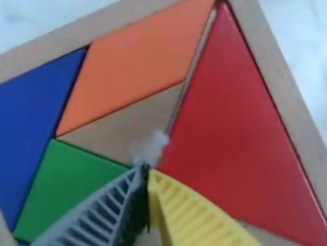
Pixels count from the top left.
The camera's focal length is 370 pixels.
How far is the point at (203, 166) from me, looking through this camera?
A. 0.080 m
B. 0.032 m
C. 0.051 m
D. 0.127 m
D. 0.127 m
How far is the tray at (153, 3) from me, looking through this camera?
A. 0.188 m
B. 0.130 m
B. 0.130 m
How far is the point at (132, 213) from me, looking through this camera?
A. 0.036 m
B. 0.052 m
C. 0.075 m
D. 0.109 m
D. 0.109 m
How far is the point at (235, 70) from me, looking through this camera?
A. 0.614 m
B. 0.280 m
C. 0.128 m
C. 0.128 m
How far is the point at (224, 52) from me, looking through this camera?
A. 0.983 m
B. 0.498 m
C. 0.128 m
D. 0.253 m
C. 0.128 m
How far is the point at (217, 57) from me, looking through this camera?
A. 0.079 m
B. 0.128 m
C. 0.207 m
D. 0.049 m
B. 0.128 m
